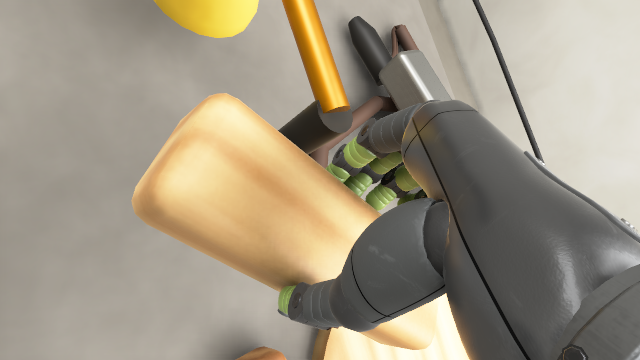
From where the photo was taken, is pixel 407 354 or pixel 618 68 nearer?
pixel 407 354

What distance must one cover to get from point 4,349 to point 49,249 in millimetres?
71

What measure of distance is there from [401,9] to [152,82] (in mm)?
489

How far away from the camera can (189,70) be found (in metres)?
0.373

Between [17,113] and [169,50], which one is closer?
[17,113]

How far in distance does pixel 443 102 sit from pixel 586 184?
2.303 m

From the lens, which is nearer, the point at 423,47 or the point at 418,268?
the point at 418,268

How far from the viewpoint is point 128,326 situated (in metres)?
0.284

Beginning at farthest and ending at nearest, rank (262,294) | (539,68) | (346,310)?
(539,68), (262,294), (346,310)

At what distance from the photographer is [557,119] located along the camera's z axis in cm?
196.8

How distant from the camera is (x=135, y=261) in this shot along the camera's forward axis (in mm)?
299

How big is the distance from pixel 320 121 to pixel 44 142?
240 mm

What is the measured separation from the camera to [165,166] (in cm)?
13.6

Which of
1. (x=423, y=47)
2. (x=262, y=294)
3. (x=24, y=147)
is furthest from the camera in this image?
(x=423, y=47)

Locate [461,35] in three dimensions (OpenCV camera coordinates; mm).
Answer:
(945, -965, 2294)

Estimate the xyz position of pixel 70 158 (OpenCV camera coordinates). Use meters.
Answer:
(-0.211, -0.018, 0.291)

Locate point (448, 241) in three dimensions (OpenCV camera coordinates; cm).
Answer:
(3.3, 1.6, 8.8)

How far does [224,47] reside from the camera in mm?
405

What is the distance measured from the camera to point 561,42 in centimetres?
188.2

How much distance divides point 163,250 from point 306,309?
219 millimetres

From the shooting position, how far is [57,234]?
273 millimetres

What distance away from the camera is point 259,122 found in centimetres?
16.4

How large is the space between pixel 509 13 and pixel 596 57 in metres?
0.540
